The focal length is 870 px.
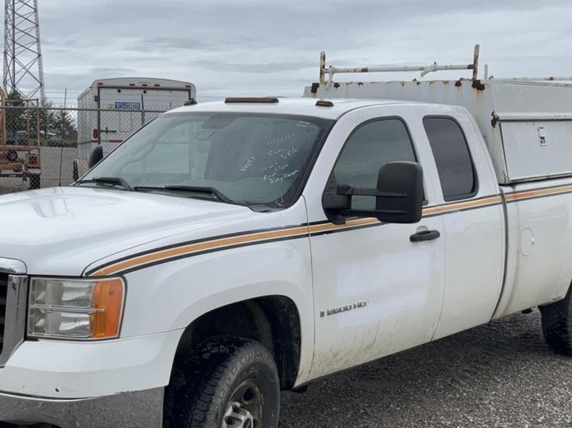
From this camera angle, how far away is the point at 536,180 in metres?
6.11

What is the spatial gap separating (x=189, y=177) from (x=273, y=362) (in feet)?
3.84

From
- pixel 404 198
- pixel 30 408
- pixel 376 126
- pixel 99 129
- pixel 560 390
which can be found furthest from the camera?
pixel 99 129

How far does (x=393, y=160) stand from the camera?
5049mm

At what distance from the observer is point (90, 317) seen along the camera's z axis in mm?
3422

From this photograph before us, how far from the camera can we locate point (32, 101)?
22.0 m

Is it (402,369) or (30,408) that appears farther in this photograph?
(402,369)

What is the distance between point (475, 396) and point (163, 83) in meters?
15.9

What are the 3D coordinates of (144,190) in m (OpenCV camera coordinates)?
(-0.76, -0.13, 4.68)

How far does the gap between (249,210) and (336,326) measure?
0.78m

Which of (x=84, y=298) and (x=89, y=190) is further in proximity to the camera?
(x=89, y=190)

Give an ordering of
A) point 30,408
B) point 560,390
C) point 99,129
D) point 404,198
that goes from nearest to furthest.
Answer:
point 30,408 → point 404,198 → point 560,390 → point 99,129

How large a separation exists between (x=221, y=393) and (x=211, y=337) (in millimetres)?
333

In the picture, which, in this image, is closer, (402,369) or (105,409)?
(105,409)

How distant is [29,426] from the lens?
355 cm

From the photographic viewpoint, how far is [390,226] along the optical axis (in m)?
4.74

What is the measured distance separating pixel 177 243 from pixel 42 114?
1914 cm

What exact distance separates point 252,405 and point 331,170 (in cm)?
129

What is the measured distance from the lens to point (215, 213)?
407 cm

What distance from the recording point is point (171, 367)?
3.66 m

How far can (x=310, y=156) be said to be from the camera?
454cm

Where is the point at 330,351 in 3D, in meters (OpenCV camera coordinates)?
(0.23, 0.71, 4.45)

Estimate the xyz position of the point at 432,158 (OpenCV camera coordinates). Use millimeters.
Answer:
(887, -336, 5269)
